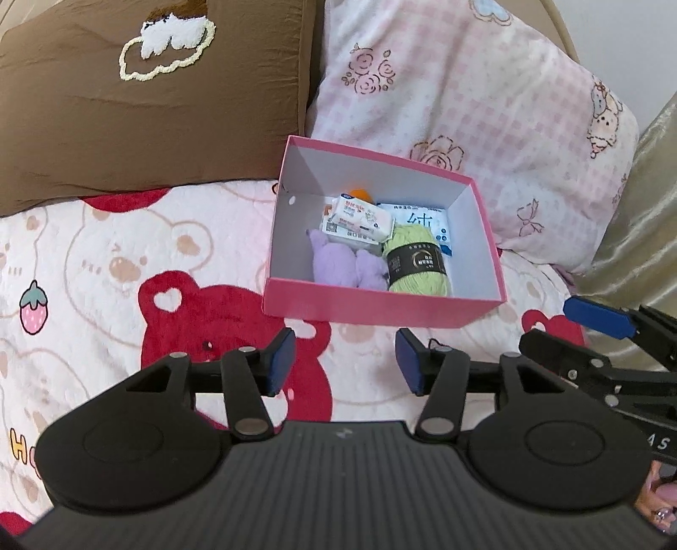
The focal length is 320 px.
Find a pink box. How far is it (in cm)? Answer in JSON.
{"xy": [318, 170], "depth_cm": 43.3}
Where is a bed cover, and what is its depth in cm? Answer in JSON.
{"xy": [109, 285], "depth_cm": 32.4}
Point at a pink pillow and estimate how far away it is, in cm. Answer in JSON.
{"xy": [452, 84], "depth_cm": 37.1}
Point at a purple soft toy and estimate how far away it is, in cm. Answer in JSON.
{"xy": [372, 268], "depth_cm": 40.4}
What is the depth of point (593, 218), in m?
0.480
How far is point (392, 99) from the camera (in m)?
0.387
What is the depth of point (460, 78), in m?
0.363
